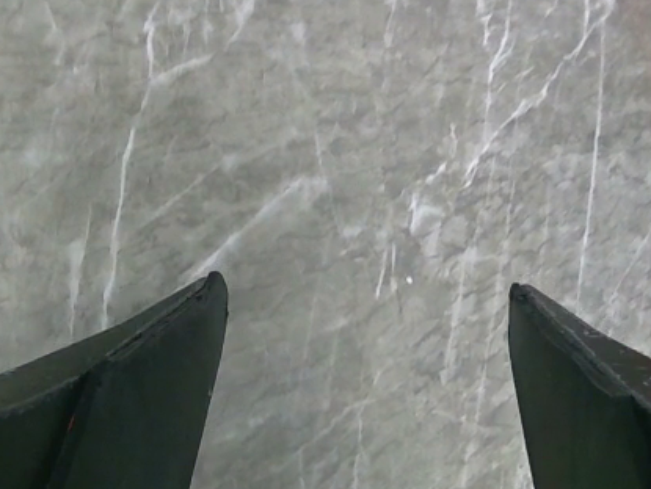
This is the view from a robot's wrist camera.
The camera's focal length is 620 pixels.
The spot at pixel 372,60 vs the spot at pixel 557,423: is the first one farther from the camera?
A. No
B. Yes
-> B
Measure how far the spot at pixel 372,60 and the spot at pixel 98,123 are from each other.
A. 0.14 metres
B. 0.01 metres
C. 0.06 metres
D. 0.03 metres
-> A
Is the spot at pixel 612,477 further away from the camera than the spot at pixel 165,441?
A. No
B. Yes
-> A
